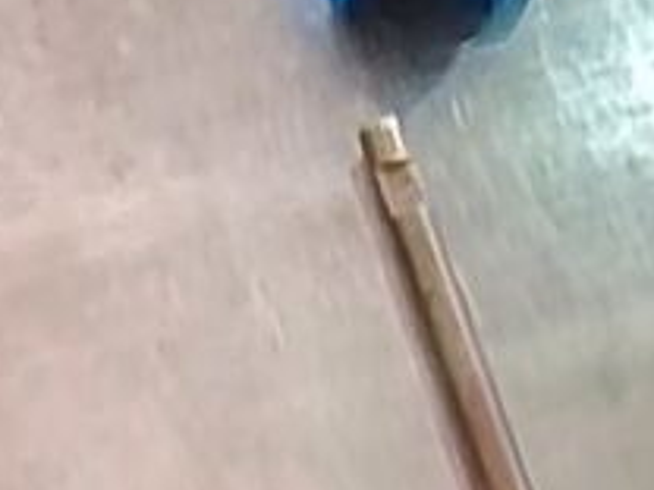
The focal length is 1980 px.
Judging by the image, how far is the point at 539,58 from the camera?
0.57m

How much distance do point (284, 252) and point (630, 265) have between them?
94 millimetres

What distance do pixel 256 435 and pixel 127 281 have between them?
0.06 meters

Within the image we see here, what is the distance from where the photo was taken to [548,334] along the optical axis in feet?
1.72

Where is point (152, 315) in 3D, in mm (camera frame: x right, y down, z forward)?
(-46, 19, 530)

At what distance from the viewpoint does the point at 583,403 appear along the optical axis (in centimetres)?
51.0

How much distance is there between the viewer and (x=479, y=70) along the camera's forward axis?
57.0 centimetres

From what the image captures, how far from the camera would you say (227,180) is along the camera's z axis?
0.55 metres

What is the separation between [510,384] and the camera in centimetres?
51.5

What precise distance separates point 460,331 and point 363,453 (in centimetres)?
4.3

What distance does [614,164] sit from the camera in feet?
1.81

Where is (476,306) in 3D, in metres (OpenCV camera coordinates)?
(0.040, 0.016, 0.527)

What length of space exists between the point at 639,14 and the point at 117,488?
20.5 cm

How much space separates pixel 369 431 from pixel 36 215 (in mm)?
112

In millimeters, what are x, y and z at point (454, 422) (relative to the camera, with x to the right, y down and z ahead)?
(33, 45, 509)

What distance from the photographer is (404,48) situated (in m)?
0.57

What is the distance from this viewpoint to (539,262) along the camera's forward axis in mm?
537

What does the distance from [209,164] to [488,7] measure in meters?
0.10
